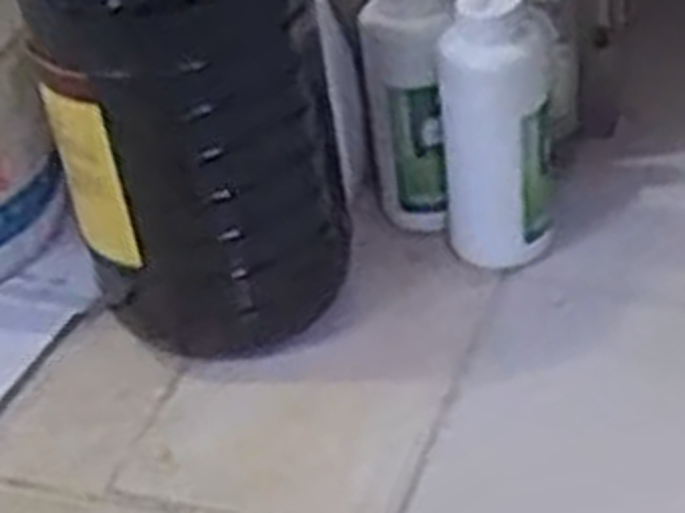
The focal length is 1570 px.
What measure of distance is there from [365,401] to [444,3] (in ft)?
0.921

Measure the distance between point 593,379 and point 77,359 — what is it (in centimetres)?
35.4

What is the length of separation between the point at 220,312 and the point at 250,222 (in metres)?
0.076

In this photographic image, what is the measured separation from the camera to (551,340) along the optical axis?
3.450 feet

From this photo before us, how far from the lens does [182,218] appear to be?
3.225ft

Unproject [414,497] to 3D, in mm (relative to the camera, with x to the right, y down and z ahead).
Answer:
(43, 145, 942)

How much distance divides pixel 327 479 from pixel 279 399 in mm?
93

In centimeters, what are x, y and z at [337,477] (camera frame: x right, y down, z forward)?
(-0.3, 13.5, 95.3)

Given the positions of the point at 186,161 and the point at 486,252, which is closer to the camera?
the point at 186,161

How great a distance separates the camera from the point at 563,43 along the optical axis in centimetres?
119.0

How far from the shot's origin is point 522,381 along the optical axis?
1020mm

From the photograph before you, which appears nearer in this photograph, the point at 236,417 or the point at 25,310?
the point at 236,417

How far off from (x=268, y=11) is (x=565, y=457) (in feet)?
1.077

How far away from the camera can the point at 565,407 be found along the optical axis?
39.47 inches

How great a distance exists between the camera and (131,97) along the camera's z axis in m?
0.935

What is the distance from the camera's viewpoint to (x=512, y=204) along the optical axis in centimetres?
107.9

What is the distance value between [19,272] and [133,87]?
279 millimetres

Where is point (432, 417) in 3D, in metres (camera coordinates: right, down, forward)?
(0.057, 0.102, 0.996)

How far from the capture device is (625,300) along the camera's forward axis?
109.1 centimetres

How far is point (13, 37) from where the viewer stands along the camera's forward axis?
3.528ft
